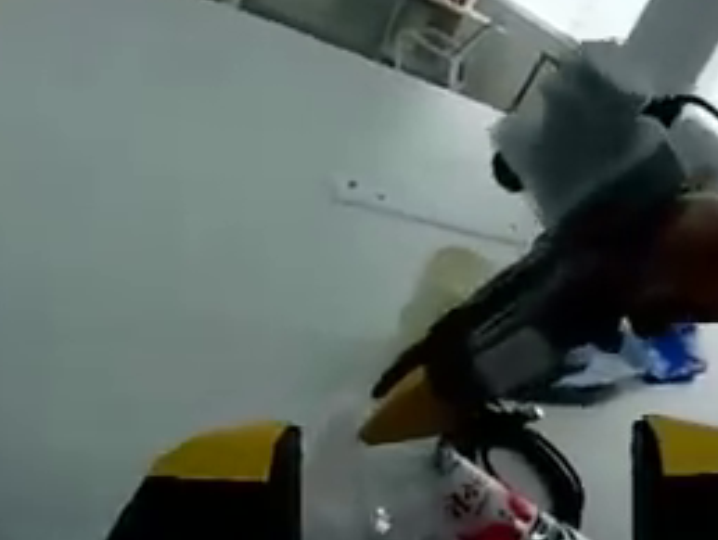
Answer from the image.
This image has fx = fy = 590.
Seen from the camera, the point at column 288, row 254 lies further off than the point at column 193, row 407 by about 16 cm.
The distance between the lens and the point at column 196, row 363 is 34 cm.
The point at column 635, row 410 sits 49 cm from the camera.
